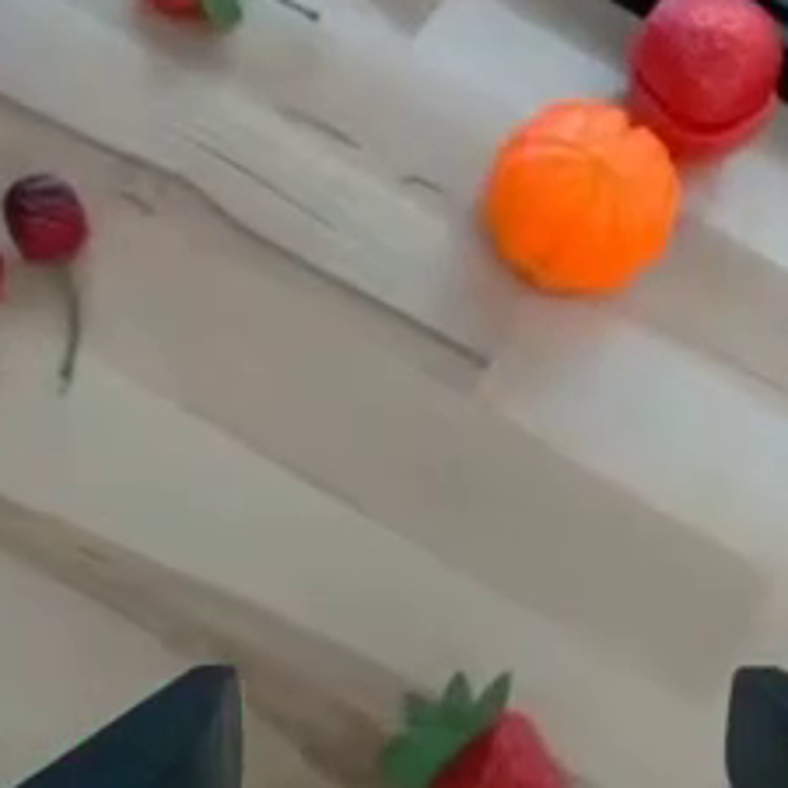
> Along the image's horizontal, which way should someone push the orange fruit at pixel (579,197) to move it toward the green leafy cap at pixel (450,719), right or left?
left
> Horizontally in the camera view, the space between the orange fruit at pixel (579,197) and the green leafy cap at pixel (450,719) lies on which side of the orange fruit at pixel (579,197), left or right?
left
